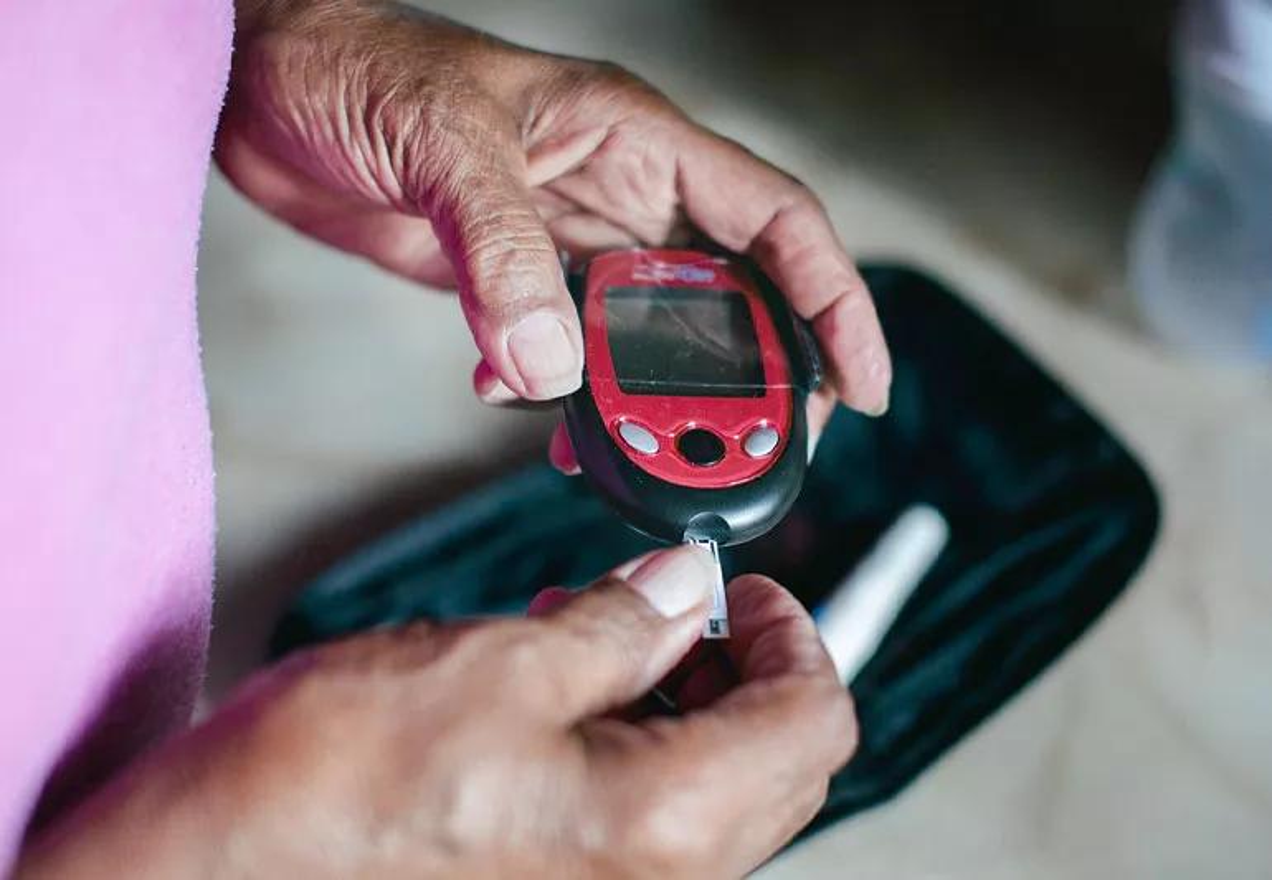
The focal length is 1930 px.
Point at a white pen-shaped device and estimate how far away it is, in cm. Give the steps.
Position in the image: (879, 588)
Opposite edges: (833, 659), (934, 509)
Size in the image = √((934 - 833)² + (659 - 509)²) = 181 px
Physical size ≈ 4.9 cm
Depth = focal length × physical size / size in the image = 1930 × 4.9 / 181 = 52.2 cm
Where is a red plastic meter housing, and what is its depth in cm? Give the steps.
Position in the image: (691, 392)
Opposite edges: (654, 250), (727, 540)
Size in the image = √((727 - 654)² + (540 - 250)²) = 299 px
Physical size ≈ 6.6 cm
Depth = focal length × physical size / size in the image = 1930 × 6.6 / 299 = 42.6 cm
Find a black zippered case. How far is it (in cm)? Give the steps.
Position in the image: (861, 477)
Opposite edges: (299, 596), (1152, 504)
Size in the image = √((1152 - 299)² + (596 - 504)²) = 858 px
Physical size ≈ 24.4 cm
Depth = focal length × physical size / size in the image = 1930 × 24.4 / 858 = 54.9 cm
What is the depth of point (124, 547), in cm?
36.8
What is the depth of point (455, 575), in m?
0.538
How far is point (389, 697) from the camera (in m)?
0.339
